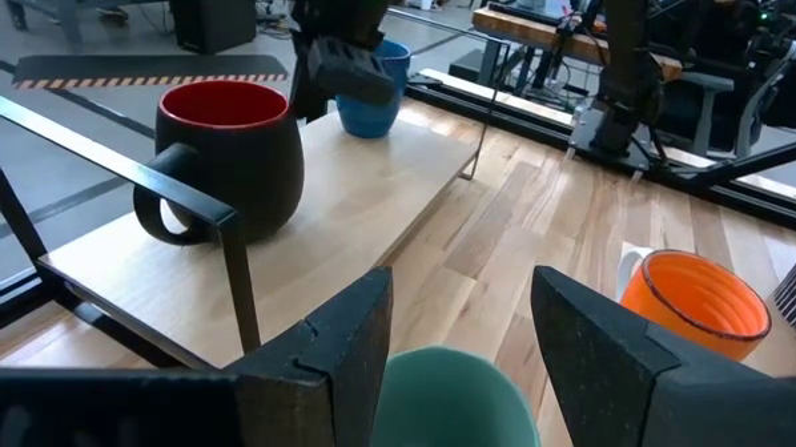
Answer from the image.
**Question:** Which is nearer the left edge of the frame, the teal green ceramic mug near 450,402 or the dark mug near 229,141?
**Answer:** the dark mug

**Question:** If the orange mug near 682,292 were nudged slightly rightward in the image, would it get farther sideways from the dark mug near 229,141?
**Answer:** yes

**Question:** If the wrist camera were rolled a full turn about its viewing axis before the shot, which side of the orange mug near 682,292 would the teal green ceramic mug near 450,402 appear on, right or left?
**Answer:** left

